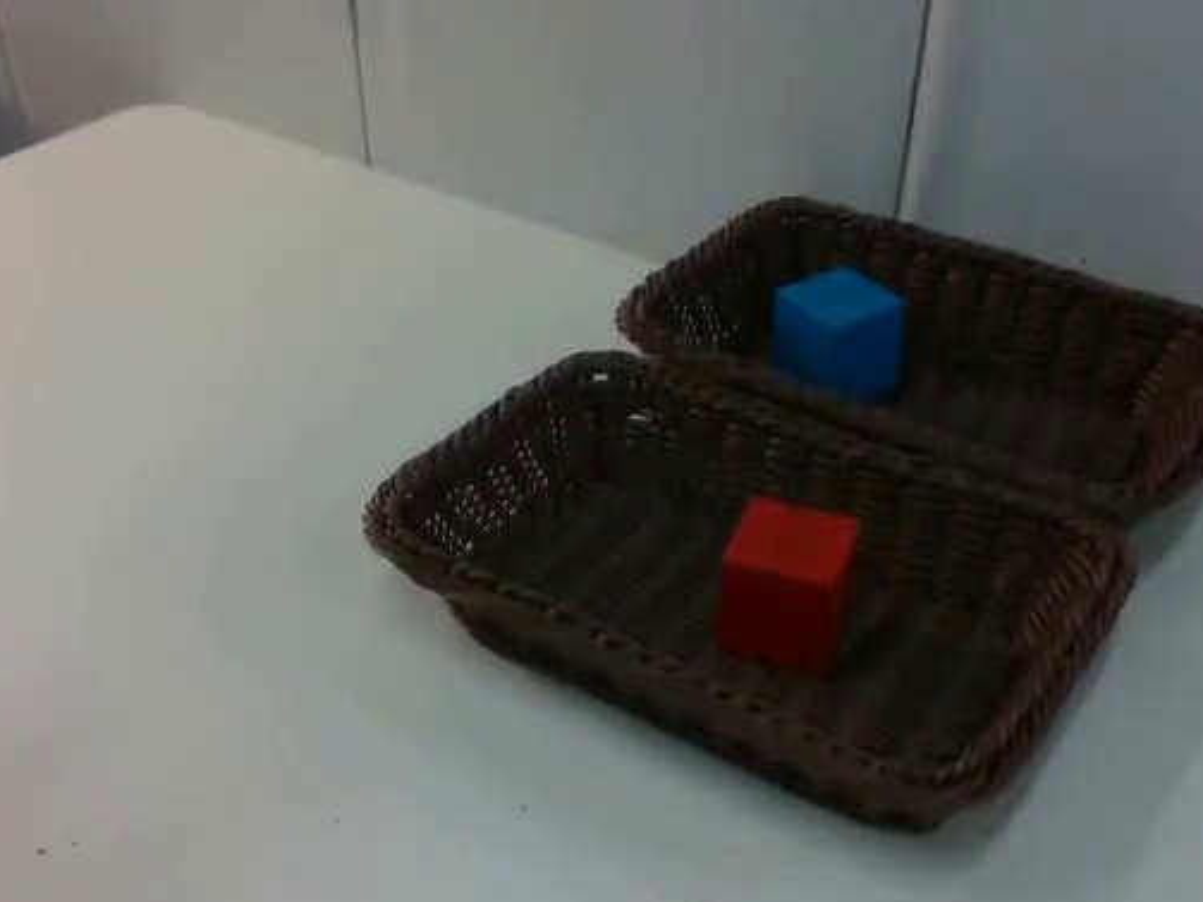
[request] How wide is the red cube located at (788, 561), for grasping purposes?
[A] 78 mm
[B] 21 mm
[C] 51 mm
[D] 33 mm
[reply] C
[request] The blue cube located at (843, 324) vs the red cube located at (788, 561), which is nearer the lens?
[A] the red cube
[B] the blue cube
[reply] A
